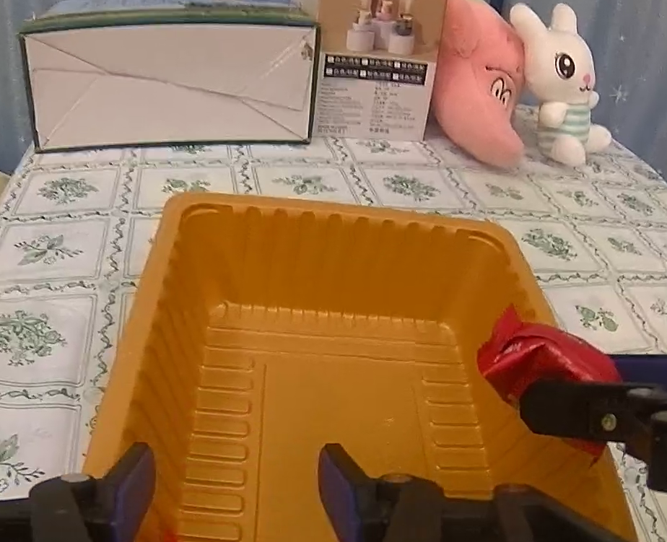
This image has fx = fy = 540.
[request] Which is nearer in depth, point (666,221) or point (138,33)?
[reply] Pretty sure it's point (138,33).
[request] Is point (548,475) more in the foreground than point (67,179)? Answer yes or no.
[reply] Yes.
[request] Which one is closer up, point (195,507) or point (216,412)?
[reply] Point (195,507), I think.
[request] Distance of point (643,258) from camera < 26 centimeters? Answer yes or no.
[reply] No.
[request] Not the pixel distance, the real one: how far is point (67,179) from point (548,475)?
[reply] Estimated: 42.4 centimeters.
